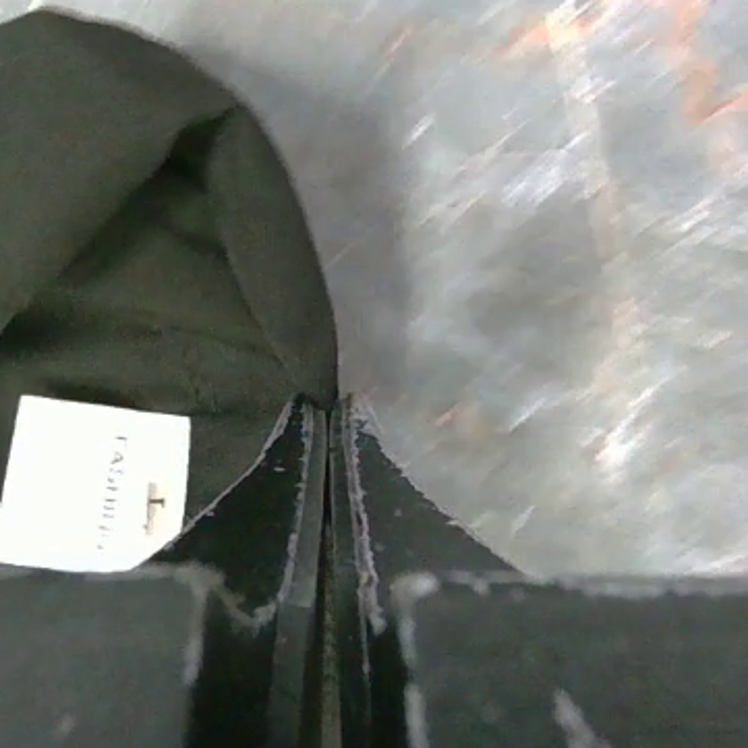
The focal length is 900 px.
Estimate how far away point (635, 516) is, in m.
0.166
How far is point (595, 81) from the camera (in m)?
0.153
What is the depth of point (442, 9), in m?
0.153
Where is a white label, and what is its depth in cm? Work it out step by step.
Position in the image: (90, 514)
Endpoints: (5, 478), (183, 500)
Apparent size = √((183 − 5)² + (500 − 478)²) = 179 px
Physical size ≈ 3.4 cm
Depth = focal length × physical size ÷ apparent size = 900 × 3.4 ÷ 179 = 17.1 cm
